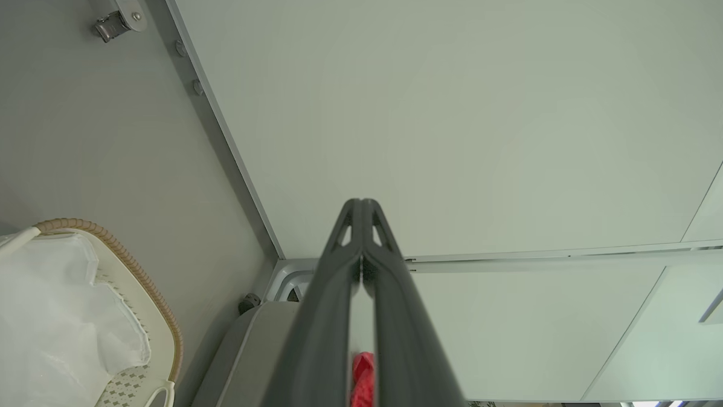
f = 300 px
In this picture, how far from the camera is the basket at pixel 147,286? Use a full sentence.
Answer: The basket at pixel 147,286 sits 0.387 m from the camera.
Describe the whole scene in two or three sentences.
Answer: Dark grey gripper fingers reach up from the bottom of the view and meet at their tips. Behind them are plain pale panels with metal edging and a grey surface on the left. A cream basket with a white, translucent plastic lining sits at the lower left, and something bright red is partly visible behind the gripper.
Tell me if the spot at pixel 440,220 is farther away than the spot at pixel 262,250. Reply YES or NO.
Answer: NO
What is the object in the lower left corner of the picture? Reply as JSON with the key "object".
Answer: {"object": "cream basket with a white plastic lining"}
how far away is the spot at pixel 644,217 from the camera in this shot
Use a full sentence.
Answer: In camera coordinates, the spot at pixel 644,217 has a depth of 0.710 m.
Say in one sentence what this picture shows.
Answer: A closed grey gripper is seen in front of pale panels, with a lined basket off to one side.
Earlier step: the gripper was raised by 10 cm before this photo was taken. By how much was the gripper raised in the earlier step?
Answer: The gripper was raised by 10 cm.
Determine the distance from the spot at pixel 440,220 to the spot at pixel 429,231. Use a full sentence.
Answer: The spot at pixel 440,220 and the spot at pixel 429,231 are 0.047 m apart.
